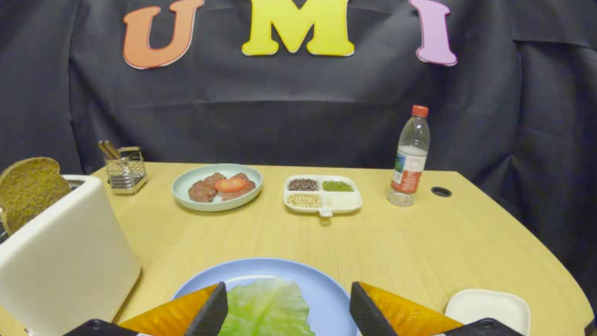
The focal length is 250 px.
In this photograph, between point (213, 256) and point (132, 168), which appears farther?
point (132, 168)

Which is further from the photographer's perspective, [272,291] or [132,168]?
[132,168]

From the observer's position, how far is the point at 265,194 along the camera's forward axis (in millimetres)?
548

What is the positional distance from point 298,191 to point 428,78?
0.643 meters

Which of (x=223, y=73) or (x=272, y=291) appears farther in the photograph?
(x=223, y=73)

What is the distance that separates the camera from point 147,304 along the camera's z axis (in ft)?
0.722

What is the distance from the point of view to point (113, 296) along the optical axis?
18.4cm

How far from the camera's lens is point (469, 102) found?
74.4cm

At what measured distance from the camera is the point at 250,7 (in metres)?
0.640

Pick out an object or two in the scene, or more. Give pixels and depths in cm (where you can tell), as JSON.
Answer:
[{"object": "white toaster", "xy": [53, 264]}, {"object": "leafy greens", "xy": [265, 330], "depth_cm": 19.1}, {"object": "water bottle", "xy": [410, 156]}, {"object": "table", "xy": [414, 241], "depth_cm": 37.8}, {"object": "small white tray", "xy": [490, 307]}, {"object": "blue plate", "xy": [338, 327], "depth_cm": 20.6}]

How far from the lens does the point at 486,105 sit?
0.730m

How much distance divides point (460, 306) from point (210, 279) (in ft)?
1.061

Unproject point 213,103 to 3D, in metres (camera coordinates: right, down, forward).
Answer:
(-0.273, -0.239, 0.747)

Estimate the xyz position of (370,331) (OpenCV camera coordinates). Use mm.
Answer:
(36, 92, 94)

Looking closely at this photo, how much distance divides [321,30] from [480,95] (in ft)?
2.115

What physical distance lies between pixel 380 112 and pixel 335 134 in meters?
0.173

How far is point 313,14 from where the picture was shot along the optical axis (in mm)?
660

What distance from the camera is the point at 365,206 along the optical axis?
504 millimetres
